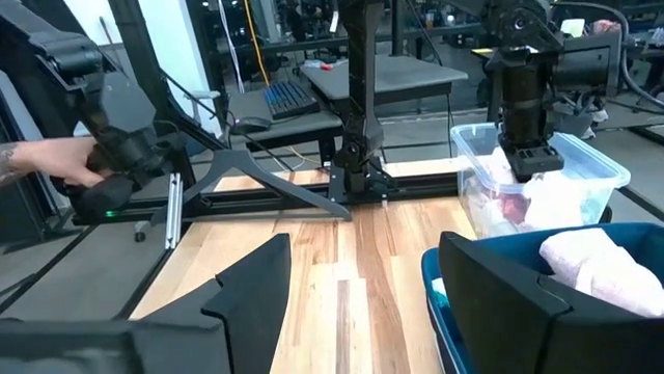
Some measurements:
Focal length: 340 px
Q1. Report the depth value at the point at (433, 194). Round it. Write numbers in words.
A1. Seventy-two centimetres.

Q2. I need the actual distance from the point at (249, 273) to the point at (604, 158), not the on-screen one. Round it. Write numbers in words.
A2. Fifty-eight centimetres.

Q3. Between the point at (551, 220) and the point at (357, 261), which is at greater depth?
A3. The point at (357, 261).

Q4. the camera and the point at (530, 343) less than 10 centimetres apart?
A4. Yes.

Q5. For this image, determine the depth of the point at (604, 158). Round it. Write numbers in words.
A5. Forty-nine centimetres.

